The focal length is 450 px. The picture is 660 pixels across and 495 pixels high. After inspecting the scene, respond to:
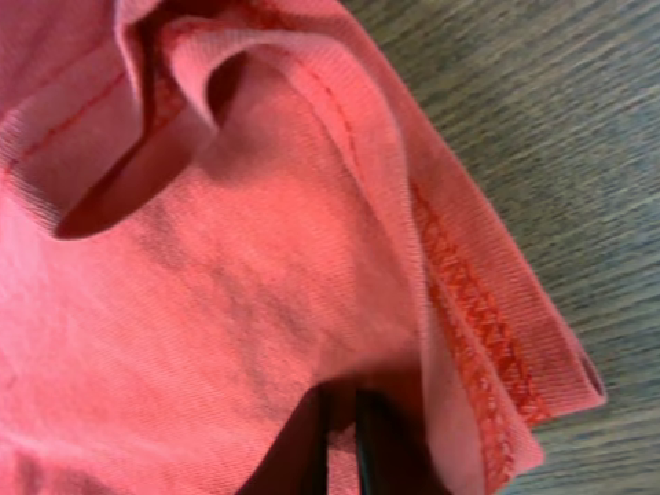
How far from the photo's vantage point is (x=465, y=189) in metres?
0.079

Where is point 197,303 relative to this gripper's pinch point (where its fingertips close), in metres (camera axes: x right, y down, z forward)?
(-0.035, -0.022, 0.008)

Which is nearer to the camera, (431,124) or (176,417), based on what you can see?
(431,124)

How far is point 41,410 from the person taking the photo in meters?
0.130

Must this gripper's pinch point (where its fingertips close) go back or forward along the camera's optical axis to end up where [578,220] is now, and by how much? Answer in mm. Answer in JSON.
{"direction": "back", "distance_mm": 19}

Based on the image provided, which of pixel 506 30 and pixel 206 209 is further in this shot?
pixel 206 209

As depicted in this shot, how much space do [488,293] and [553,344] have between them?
0.049ft

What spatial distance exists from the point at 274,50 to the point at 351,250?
3.9 centimetres

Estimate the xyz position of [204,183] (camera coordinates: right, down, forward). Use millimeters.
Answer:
(-26, -13, 94)

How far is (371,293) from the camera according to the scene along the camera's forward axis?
88mm

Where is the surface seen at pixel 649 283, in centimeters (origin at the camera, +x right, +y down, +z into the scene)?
(5.6, 0.6, 7.4)

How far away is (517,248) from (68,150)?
9.4cm

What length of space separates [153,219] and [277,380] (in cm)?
4.5

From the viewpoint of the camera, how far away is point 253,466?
11.2 centimetres

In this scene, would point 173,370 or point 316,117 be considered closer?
point 316,117

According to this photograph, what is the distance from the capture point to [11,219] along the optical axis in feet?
0.372

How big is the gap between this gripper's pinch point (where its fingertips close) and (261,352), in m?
0.023

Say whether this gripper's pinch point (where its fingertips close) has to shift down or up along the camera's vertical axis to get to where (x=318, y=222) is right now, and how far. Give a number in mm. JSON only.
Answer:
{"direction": "up", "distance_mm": 40}

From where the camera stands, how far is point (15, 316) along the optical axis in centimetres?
12.3

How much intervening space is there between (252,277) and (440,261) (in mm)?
40

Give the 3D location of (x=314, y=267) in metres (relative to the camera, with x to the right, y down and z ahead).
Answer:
(-0.003, 0.004, 0.091)

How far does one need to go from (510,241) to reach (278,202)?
0.045 m

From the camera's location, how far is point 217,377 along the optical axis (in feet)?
0.348

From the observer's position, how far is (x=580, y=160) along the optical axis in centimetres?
7.3

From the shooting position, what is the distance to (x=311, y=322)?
0.311ft
